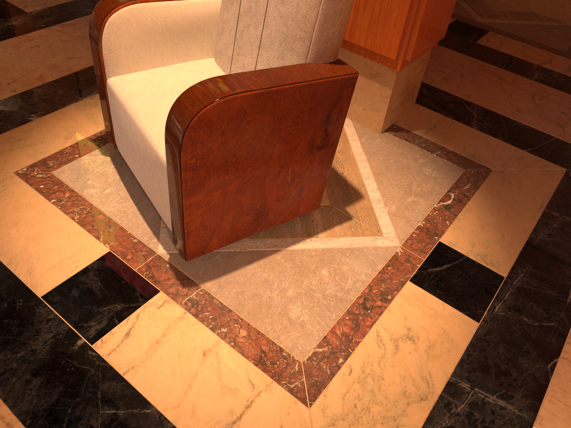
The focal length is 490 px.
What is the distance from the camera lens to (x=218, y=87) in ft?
4.08

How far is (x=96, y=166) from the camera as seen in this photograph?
1881 millimetres

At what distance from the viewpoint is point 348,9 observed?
4.51ft

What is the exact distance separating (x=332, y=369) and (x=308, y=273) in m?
0.33

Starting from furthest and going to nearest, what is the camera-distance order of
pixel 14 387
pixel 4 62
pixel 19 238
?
pixel 4 62 → pixel 19 238 → pixel 14 387

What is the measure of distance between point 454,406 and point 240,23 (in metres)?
1.30

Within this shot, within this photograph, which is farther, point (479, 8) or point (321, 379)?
point (479, 8)

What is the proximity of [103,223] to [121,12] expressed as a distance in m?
0.69

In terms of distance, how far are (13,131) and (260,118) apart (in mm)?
1227

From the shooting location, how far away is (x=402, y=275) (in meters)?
1.62

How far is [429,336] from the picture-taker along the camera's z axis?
1.46m

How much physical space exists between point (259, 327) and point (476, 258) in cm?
81

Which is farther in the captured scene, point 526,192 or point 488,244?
point 526,192

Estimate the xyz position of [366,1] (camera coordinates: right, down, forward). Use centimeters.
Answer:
(31, -75, 191)

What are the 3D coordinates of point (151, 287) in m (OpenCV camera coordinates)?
(-0.41, 0.28, 1.49)

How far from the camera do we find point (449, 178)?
6.66ft

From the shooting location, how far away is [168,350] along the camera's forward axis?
1.35 m

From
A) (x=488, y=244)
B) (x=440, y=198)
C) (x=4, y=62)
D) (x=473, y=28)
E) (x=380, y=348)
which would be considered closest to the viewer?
(x=380, y=348)

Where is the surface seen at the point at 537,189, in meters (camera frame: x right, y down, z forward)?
(1.04, -0.02, 2.03)

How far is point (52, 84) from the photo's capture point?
227 cm

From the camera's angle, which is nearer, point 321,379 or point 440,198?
point 321,379

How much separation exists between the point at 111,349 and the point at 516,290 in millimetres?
1264

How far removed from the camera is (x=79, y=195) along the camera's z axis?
5.75 ft
